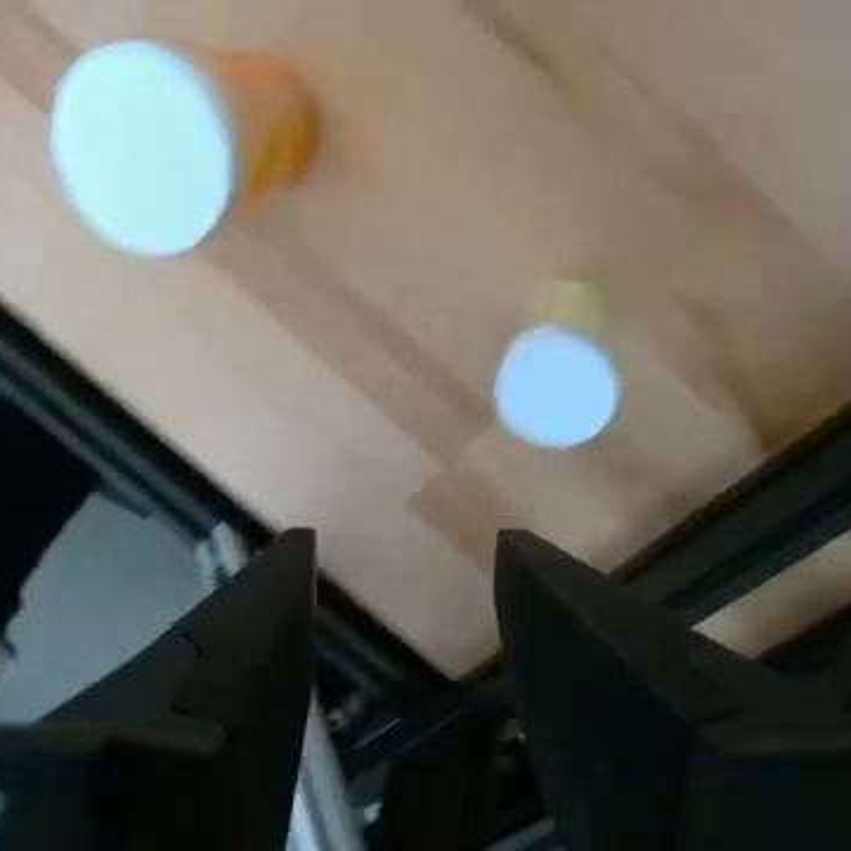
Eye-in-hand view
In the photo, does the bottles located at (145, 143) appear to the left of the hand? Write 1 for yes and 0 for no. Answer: 1
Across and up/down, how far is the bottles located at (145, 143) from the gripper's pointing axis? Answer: The gripper should go 5.2 cm to the left and 5.6 cm up.
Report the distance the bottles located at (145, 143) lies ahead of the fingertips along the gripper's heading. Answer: 7.5 cm ahead.
